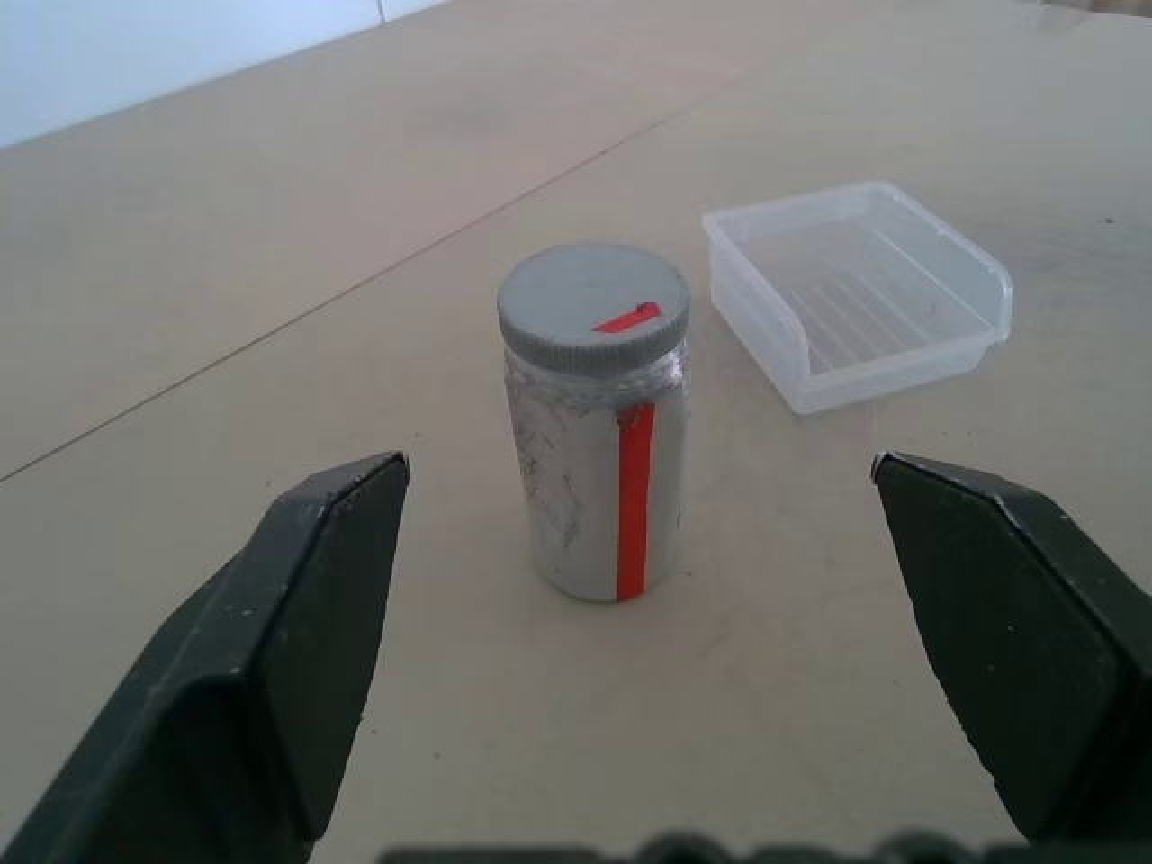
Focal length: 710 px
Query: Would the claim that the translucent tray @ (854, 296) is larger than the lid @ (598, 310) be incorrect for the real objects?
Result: no
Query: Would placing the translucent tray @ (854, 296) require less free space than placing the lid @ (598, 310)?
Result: no
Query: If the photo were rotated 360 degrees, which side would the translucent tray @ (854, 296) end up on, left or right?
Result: right
